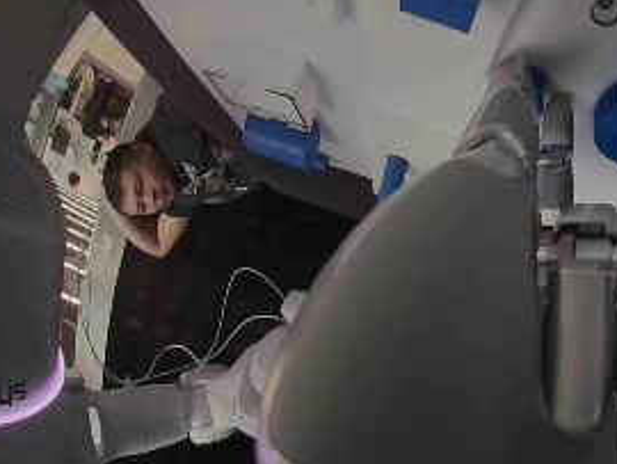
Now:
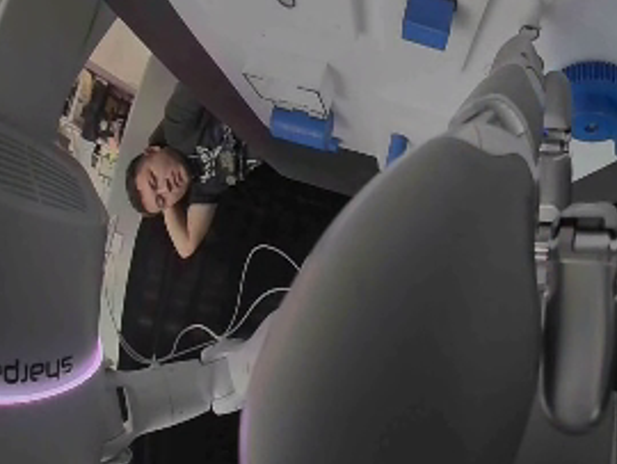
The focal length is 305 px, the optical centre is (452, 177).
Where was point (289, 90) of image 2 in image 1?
[260, 94]
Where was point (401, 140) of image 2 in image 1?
[399, 163]
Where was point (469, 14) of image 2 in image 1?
out of view
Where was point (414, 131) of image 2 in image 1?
[416, 153]
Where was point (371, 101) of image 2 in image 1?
[363, 114]
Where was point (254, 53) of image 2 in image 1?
[218, 46]
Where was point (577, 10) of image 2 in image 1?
out of view
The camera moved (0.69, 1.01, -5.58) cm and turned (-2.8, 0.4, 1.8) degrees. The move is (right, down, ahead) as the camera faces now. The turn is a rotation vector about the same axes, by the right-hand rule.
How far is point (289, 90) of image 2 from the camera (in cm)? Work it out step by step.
In image 1: (260, 94)
Lens distortion: too large to triangulate
Estimated depth ≈ 21.5 cm
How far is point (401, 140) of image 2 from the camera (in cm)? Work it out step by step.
In image 1: (399, 163)
Lens distortion: too large to triangulate
Estimated depth ≈ 26.1 cm
